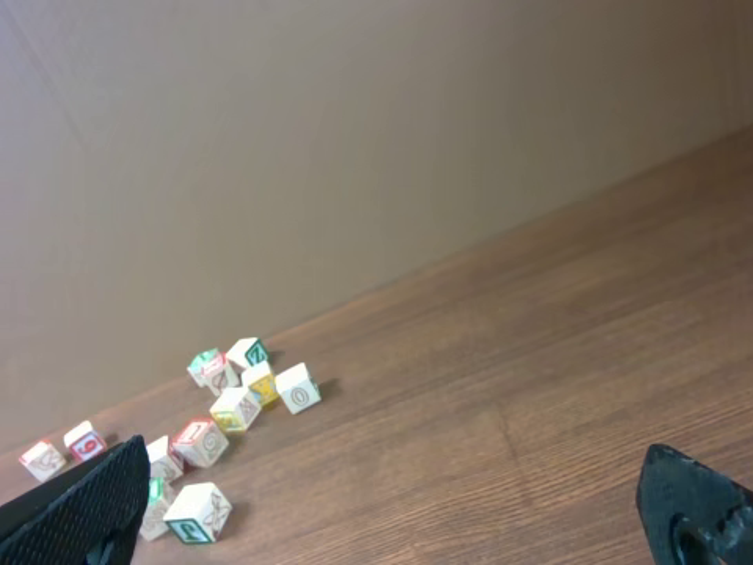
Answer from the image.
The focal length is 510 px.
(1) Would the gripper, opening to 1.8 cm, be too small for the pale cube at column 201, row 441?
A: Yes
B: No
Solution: A: Yes
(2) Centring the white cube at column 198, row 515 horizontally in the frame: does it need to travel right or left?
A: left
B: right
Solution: B: right
